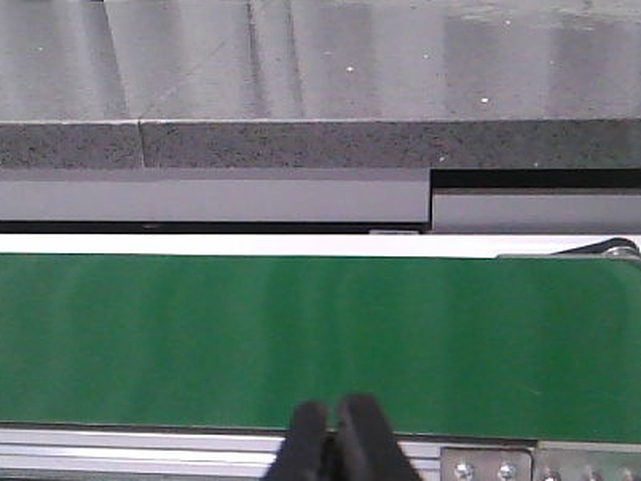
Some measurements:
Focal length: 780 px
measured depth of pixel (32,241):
634 millimeters
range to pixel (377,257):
430 millimeters
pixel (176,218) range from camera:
641 millimeters
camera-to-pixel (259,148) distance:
593 millimeters
